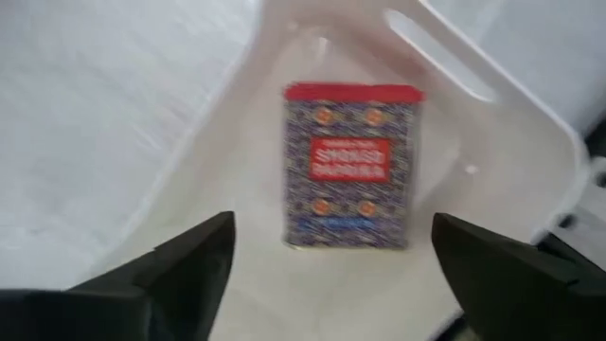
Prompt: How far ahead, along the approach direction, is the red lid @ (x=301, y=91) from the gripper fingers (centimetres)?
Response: Estimated 4.7 cm.

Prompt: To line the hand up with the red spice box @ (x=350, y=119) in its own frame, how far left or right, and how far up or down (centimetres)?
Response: You'd move 0.9 cm right and 2.9 cm up.

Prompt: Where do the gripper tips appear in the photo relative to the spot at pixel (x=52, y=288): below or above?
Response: In the photo, the gripper tips are above the spot at pixel (x=52, y=288).

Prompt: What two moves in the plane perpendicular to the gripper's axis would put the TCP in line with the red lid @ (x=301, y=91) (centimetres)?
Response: It's 1.3 cm left and 4.2 cm up in the gripper's frame.

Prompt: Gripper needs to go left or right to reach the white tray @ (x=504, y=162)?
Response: Right!

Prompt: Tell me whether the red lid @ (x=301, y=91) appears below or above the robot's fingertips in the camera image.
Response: In the camera image, the red lid @ (x=301, y=91) is above the robot's fingertips.

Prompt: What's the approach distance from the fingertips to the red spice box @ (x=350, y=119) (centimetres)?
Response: Approximately 4.3 cm.

